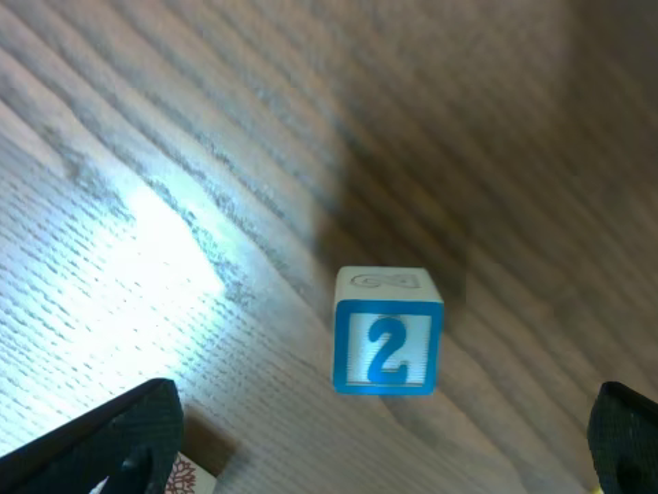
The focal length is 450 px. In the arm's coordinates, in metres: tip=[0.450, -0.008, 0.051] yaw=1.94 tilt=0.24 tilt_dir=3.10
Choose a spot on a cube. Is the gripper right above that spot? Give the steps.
Cube: pixel (388, 301)
Going straight down, the gripper lands at: (367, 343)
Error right in the image ≈ 0.006 m
Error up in the image ≈ 0.013 m
Image right, in the arm's axes = (cos(yaw), sin(yaw)) = (cos(1.94), sin(1.94)) = (-0.361, 0.933)
Image up, in the arm's axes = (-sin(yaw), cos(yaw)) = (-0.933, -0.361)
Move = error right * image right + error up * image up = 0.006 * (-0.361, 0.933) + 0.013 * (-0.933, -0.361) = (-0.014, 0.001) m
New position = tip + move = (0.450, -0.008) + (-0.014, 0.001) = (0.436, -0.007) m
Length of the move = sqrt((-0.014)^2 + 0.001^2) = 0.014 m
Lined up (within 0.02 m)? 0.014 < 0.02, so yes
